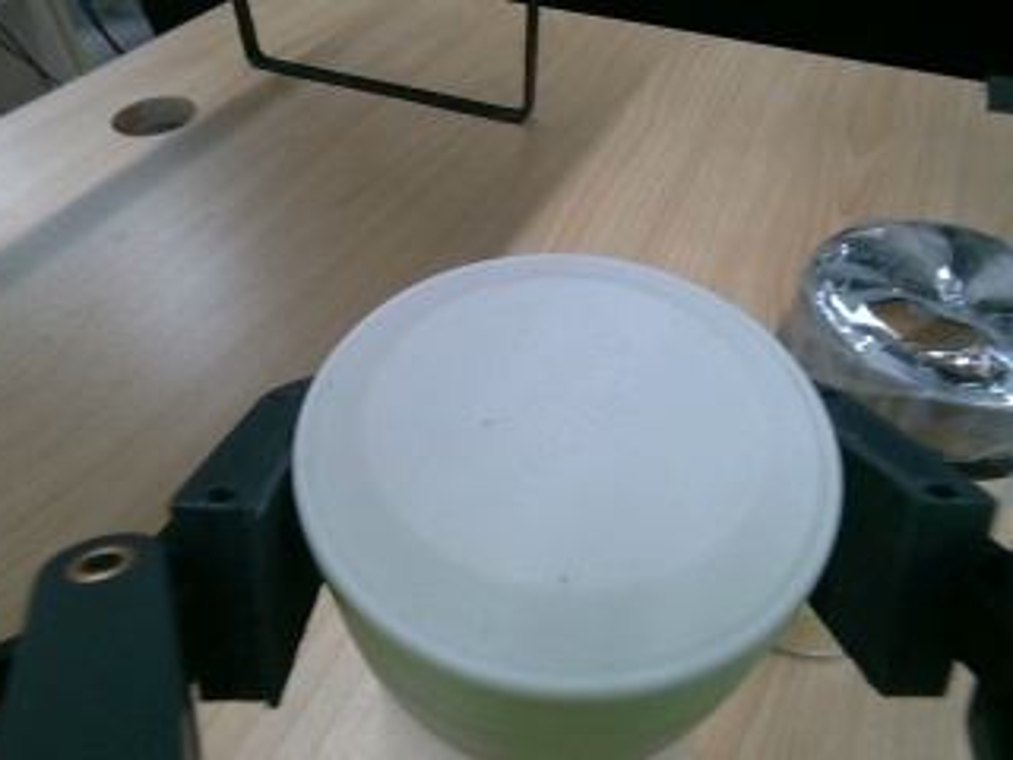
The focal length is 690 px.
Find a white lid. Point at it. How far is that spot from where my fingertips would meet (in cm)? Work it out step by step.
Where the fingertips would meet: at (534, 427), depth ≈ 11.4 cm
White lid: at (565, 451), depth ≈ 7.9 cm
Ahead = object depth - fingertip depth = 7.9 - 11.4 = -3.5 cm
Right of the fingertips ≈ 0.1 cm
Down from the fingertips ≈ 0.0 cm
Straight-line distance = √(ahead² + right² + down²) = √((-3.5)² + 0.1² + 0.0²) = 3.5 cm
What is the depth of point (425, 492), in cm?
7.5
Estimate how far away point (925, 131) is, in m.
0.515
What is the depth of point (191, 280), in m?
0.416
